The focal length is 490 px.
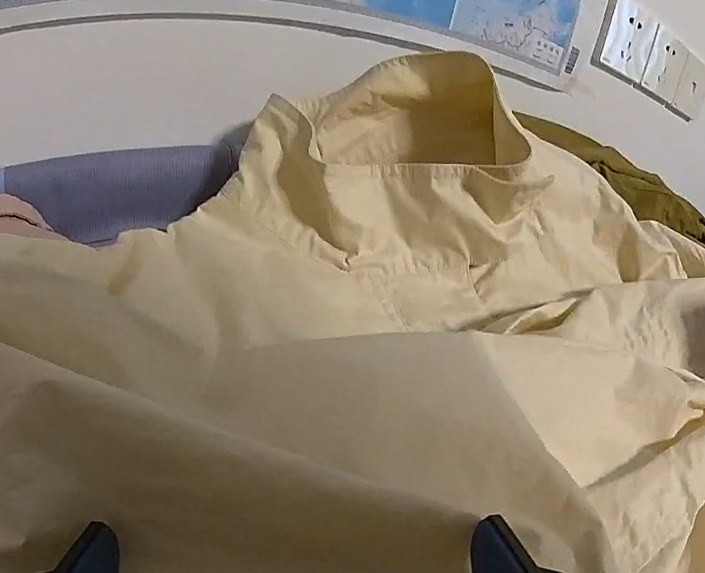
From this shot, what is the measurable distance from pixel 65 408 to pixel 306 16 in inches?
11.49

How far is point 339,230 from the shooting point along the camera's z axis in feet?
0.88

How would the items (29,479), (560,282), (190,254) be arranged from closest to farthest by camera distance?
(29,479) → (190,254) → (560,282)

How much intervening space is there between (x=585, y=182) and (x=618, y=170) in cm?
13.6

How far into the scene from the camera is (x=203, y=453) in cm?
9.8

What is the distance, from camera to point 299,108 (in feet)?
0.91

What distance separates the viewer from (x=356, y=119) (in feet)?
0.98

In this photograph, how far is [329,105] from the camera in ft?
0.96

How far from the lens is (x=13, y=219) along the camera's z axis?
0.22 metres

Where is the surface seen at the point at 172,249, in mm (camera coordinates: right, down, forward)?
(-87, -20, 227)

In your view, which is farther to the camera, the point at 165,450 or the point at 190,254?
the point at 190,254

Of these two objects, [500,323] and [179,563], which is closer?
[179,563]

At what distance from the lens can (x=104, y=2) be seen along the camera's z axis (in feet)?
0.75

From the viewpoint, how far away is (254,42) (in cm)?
29.1

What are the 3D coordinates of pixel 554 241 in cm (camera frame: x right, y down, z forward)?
(13.2, -3.4, 30.0)

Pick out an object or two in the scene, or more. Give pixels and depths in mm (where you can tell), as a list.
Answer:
- lavender sheet (132, 189): 290 mm
- cream jacket (369, 402)
- white wall (53, 86): 244 mm

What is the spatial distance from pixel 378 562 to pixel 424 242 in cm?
20.6

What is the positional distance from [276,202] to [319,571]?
207 mm
